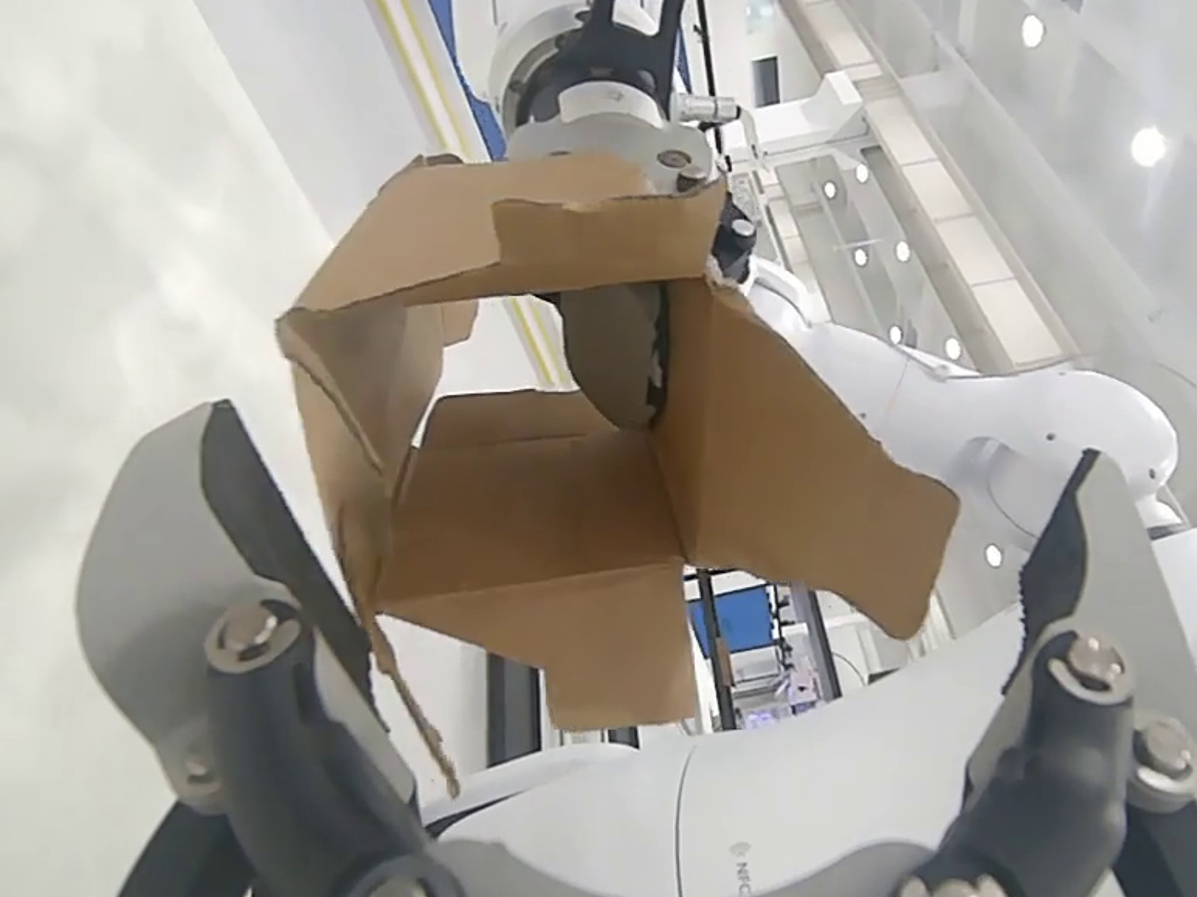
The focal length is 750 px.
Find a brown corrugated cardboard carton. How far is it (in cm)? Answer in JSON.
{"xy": [541, 529], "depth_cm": 18.6}
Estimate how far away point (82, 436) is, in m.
0.31
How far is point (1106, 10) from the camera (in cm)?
456.9
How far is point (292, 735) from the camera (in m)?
0.07
